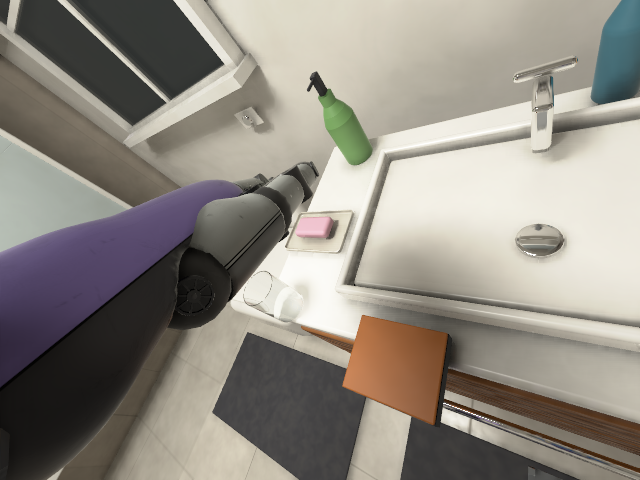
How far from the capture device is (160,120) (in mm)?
1233

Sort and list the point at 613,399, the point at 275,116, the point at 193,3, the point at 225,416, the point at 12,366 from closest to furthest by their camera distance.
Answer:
the point at 12,366
the point at 613,399
the point at 193,3
the point at 275,116
the point at 225,416

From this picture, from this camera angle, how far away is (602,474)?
30.31 inches

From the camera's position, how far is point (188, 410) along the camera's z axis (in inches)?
67.62

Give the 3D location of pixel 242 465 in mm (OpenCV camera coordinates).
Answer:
(-384, 1118, 1344)

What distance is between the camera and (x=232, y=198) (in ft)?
0.546

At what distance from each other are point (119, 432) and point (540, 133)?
106.12 inches

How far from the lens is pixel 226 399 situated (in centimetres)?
158.2

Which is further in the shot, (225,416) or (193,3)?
(225,416)

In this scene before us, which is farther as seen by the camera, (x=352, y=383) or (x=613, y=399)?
(x=352, y=383)

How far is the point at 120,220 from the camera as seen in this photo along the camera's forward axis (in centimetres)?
10.7

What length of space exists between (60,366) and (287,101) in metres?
1.149

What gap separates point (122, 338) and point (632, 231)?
0.532 m

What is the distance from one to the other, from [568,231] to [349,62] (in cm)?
76.0

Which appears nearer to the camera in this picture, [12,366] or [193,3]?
[12,366]

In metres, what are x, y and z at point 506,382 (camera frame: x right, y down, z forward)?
(0.248, 0.189, 0.360)

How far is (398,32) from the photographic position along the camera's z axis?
2.405 feet

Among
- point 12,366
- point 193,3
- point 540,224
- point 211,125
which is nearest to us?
point 12,366

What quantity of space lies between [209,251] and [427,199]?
19.72 inches

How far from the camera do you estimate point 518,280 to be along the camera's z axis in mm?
386

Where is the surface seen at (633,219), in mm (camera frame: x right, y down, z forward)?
(408, -27, 352)

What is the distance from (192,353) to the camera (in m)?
1.981

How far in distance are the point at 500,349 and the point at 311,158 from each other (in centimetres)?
112.4
